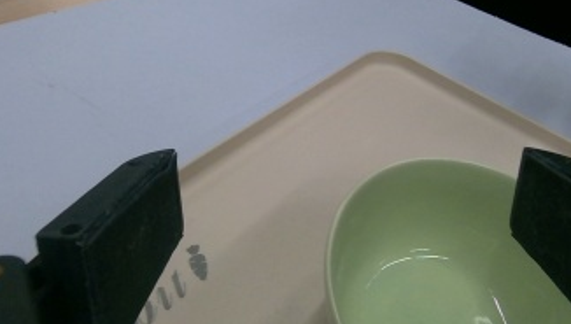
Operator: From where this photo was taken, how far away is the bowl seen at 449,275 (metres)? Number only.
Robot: 0.198
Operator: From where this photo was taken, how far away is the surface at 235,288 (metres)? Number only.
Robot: 0.191
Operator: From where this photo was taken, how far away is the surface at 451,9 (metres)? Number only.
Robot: 0.442
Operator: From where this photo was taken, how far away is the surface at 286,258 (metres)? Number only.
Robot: 0.204
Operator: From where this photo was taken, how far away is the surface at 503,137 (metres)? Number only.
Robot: 0.290
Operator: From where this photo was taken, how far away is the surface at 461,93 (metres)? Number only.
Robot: 0.315
